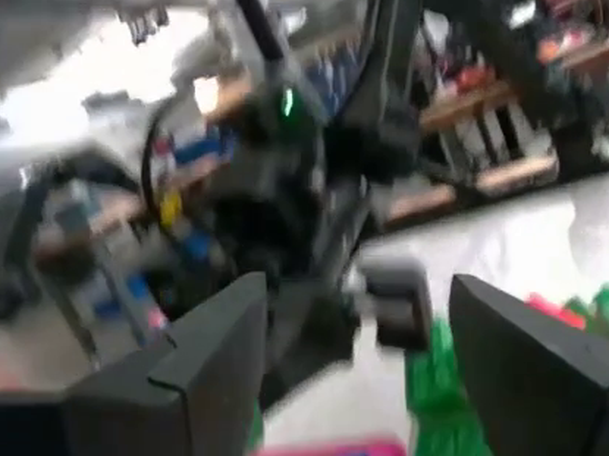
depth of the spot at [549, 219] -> about 63.6 cm
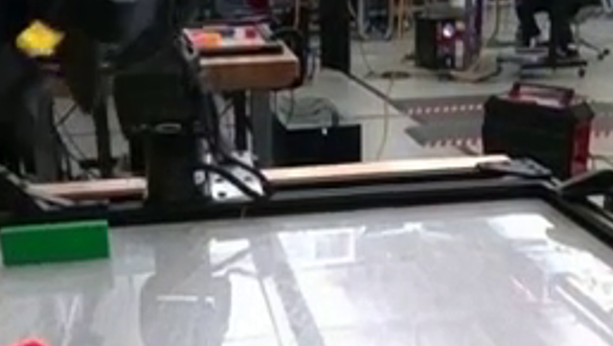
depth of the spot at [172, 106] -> about 73.0 cm
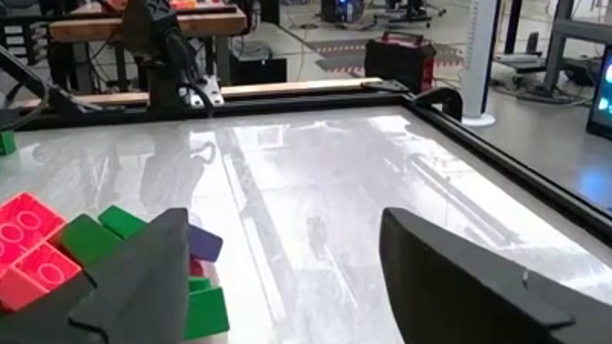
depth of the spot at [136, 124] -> about 72.6 cm
